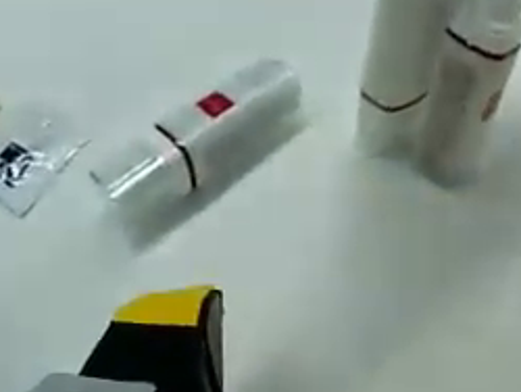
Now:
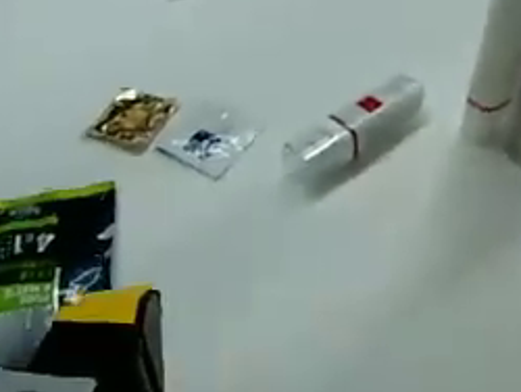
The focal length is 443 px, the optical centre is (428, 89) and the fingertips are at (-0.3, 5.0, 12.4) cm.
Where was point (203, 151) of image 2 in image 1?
[11, 174]
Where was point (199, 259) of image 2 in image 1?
out of view
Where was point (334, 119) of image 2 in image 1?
[161, 131]
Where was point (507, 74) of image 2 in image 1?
[418, 55]
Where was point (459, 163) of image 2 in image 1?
[349, 187]
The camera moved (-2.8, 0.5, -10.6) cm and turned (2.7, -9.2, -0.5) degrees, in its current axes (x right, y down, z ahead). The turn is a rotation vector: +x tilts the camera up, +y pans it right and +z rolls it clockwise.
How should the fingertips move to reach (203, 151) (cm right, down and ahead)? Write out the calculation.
Match in image 1: (11, 174)
Lens distortion: too large to triangulate
Depth by eye: about 28.5 cm
Right of the camera: about -16.1 cm
Down from the camera: about 4.4 cm
From the fingertips = (right, down, depth) - fingertips = (-16.1, 4.4, 28.5) - (-0.3, 5.0, 12.4) = (-15.8, -0.6, 16.1) cm
Between the fingers? no
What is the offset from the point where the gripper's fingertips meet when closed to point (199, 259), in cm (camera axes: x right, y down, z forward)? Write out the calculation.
Match in image 1: out of view, so can't triangulate
Depth by eye: about 21.5 cm
Right of the camera: about -13.1 cm
Down from the camera: about 9.7 cm
From the fingertips = (right, down, depth) - fingertips = (-13.1, 9.7, 21.5) - (-0.3, 5.0, 12.4) = (-12.8, 4.7, 9.1) cm
Between the fingers? no
